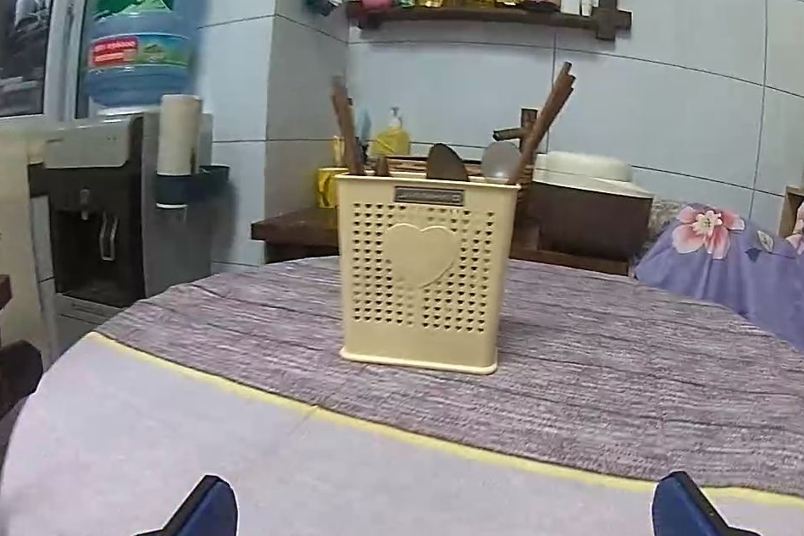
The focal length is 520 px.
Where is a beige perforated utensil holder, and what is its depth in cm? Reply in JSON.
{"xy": [422, 247], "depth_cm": 39.4}
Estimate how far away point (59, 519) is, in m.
0.211
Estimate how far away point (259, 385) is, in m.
0.381
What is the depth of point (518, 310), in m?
0.585
